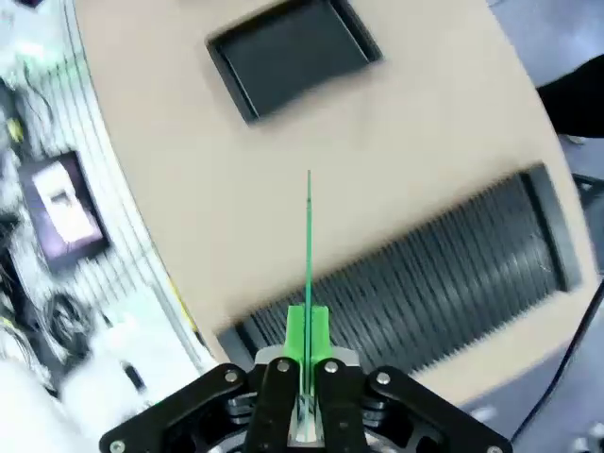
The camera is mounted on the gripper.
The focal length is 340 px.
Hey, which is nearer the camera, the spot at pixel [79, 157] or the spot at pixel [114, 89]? the spot at pixel [114, 89]
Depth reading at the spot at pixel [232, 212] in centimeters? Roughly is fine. 44 centimeters
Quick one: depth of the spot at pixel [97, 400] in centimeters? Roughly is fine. 39 centimeters
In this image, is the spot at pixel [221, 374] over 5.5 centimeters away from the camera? yes
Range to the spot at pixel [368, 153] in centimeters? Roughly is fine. 41 centimeters
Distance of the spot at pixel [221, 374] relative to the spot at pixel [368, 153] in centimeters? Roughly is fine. 36 centimeters
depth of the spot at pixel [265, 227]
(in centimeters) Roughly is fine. 44 centimeters
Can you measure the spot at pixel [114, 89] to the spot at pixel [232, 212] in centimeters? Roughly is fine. 28 centimeters
